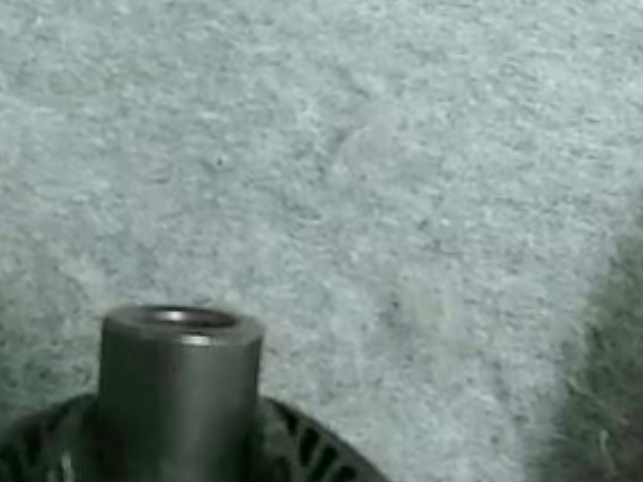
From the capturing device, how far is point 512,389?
248 millimetres

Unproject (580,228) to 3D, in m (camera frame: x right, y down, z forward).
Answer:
(0.072, -0.004, 0.296)

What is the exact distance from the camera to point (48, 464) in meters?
0.110

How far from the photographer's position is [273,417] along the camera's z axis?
129 mm

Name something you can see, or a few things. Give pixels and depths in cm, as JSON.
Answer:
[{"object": "black sleeve", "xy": [180, 367], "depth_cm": 11.7}]

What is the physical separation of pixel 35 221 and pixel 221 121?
0.067m

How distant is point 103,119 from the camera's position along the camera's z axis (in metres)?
0.274

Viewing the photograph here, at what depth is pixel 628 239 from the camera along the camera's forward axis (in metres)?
0.299

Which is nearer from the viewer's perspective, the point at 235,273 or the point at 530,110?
the point at 235,273

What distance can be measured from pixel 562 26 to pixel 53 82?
18.6 centimetres

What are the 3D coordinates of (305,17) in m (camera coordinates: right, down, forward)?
(-0.005, -0.073, 0.333)

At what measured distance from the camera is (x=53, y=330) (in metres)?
0.222

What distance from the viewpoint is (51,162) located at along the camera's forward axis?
258mm

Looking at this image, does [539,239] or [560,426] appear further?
[539,239]

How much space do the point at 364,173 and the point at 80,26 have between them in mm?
96

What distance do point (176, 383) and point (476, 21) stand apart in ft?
0.873

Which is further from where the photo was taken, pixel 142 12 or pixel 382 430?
pixel 142 12

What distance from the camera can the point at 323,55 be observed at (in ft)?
1.055
